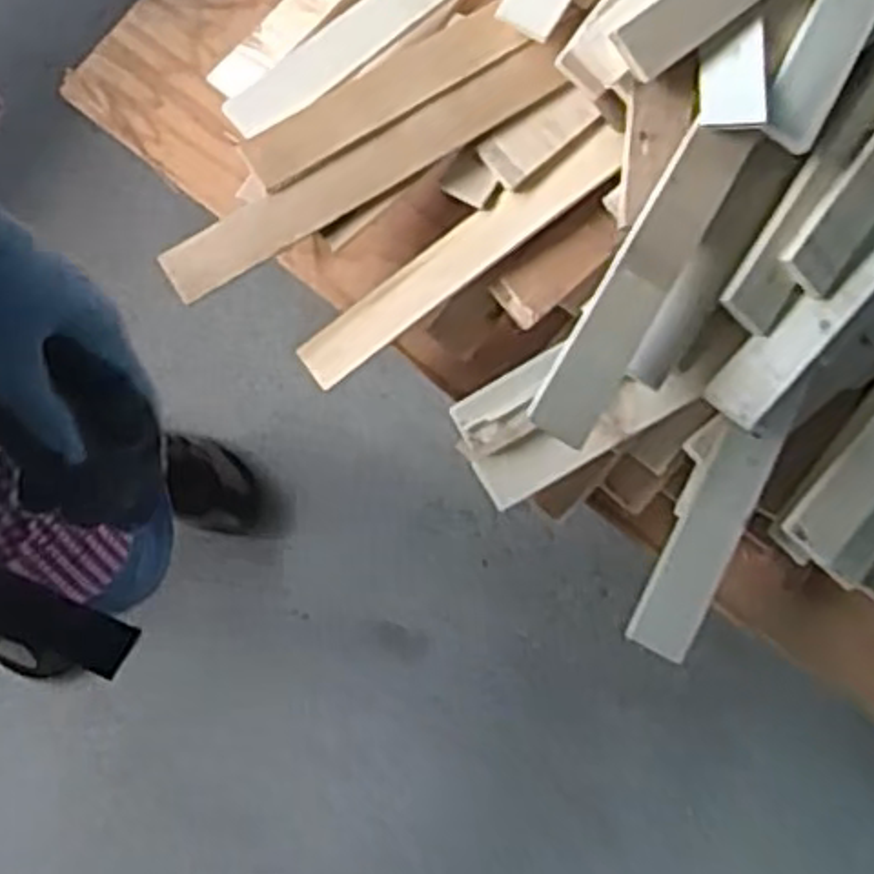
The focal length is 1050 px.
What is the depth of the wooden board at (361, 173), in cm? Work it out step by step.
Endpoints: (169, 280), (555, 65)
Real size ~ 39.0 cm
Size in pixels = sqrt((555 - 169)**2 + (280 - 65)**2) = 442 px
Depth = focal length * real size / size in pixels = 1050 * 39.0 / 442 = 92.6 cm
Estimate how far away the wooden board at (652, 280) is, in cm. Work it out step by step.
Endpoints: (727, 131), (552, 438)
Real size ~ 28.7 cm
Size in pixels = sqrt((727 - 552)**2 + (438 - 131)**2) = 353 px
Depth = focal length * real size / size in pixels = 1050 * 28.7 / 353 = 85.4 cm
